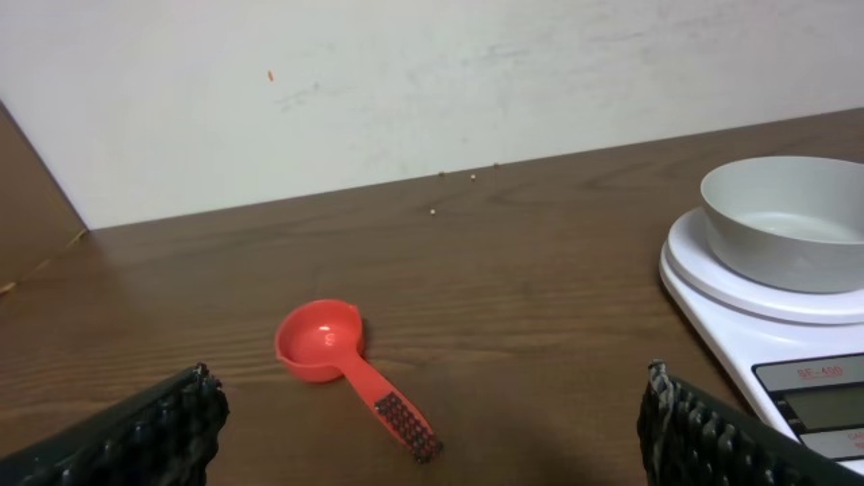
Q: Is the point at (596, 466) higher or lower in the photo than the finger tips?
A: The point at (596, 466) is lower in the photo.
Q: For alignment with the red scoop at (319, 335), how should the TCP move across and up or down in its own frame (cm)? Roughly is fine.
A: To center the red scoop at (319, 335) on the tool axis, the gripper moves 9 cm left and 15 cm down.
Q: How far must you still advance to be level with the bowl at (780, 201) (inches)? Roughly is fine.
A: Approximately 9 in.
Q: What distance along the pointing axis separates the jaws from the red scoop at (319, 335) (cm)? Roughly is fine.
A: 21 cm.
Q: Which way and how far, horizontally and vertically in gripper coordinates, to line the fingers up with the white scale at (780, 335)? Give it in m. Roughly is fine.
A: The in-plane displacement from the gripper axis to the white scale at (780, 335) amounts to 0.21 m right and 0.09 m down.
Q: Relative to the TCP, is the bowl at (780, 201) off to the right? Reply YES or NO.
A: YES
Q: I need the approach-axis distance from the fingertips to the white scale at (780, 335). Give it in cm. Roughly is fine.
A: Looks like 14 cm.
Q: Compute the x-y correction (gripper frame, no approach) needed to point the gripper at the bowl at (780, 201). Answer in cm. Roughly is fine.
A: To center the bowl at (780, 201) on the tool axis, the gripper moves 26 cm right and 4 cm down.
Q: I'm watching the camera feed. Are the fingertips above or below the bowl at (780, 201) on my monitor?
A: The fingertips appear below the bowl at (780, 201) in the photo.
